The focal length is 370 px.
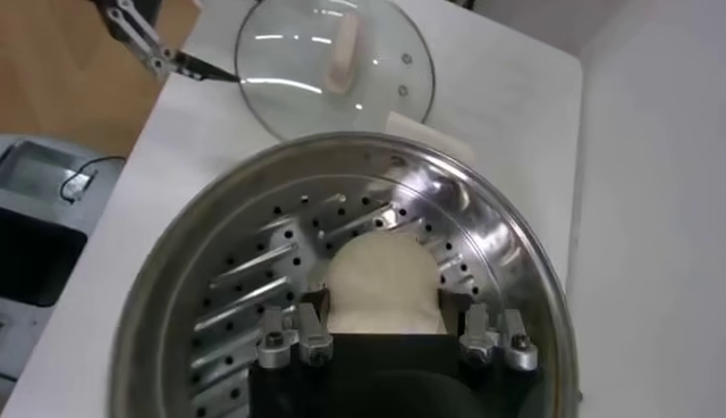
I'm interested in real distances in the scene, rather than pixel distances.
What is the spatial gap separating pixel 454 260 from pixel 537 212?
0.898ft

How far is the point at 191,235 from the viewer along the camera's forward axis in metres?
0.24

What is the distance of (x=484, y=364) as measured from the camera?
146mm

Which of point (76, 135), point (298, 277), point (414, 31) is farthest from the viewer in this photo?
point (76, 135)

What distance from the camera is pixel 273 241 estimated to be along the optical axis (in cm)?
30.4

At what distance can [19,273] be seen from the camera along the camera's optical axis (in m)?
0.74

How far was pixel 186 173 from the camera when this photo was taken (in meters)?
0.45

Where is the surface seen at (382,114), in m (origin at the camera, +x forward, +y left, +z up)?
(0.521, -0.022, 0.135)

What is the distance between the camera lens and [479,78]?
58.1cm

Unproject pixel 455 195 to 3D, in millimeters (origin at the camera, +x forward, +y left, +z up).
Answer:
(309, -73, 12)

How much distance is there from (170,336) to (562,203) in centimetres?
53.5

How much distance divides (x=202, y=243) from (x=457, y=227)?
0.21 m

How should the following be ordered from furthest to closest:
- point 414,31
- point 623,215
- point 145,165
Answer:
point 414,31
point 623,215
point 145,165

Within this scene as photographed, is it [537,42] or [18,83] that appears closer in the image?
[537,42]

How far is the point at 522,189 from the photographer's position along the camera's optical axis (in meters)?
0.55

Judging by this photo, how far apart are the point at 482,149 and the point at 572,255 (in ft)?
0.66

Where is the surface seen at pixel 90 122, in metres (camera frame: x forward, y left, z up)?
(1.150, 0.866, 0.276)

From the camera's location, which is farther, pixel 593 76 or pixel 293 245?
pixel 593 76

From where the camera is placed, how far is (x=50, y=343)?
37.9 cm

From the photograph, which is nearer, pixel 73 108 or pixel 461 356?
pixel 461 356

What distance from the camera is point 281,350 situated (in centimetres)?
14.2

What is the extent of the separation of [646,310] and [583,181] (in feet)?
0.73

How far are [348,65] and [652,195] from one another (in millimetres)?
408
